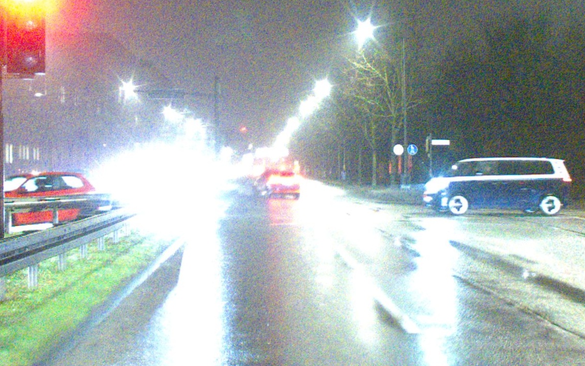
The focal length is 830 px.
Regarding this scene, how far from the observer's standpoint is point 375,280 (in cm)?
1208

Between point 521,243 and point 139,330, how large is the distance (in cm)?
1167

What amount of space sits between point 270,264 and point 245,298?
3745 mm

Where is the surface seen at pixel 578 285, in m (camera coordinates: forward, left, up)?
(11.73, -4.01, -1.37)

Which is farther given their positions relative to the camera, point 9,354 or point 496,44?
point 496,44

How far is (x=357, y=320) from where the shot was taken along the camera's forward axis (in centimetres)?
884

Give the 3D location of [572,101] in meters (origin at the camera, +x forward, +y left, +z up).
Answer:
(54.05, -18.15, 5.06)

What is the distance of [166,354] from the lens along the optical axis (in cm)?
712

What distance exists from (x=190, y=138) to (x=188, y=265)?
28823mm

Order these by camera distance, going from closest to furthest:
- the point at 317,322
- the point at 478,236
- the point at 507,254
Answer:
the point at 317,322, the point at 507,254, the point at 478,236

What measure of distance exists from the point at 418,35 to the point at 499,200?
29.4 metres

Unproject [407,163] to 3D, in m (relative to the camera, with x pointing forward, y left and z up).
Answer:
(52.94, -7.29, 1.17)

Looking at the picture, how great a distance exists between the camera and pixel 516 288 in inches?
454

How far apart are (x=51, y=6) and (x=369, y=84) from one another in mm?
47895

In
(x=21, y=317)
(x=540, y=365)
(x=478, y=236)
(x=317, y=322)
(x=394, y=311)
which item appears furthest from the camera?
(x=478, y=236)

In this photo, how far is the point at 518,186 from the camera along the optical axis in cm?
2812

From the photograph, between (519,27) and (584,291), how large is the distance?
62.2m

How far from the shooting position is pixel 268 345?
7505 millimetres

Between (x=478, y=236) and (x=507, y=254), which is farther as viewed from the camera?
(x=478, y=236)

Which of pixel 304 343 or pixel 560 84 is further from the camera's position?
pixel 560 84

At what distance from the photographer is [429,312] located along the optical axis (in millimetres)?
9382

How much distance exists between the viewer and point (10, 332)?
6.71m

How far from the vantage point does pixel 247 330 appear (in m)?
8.33
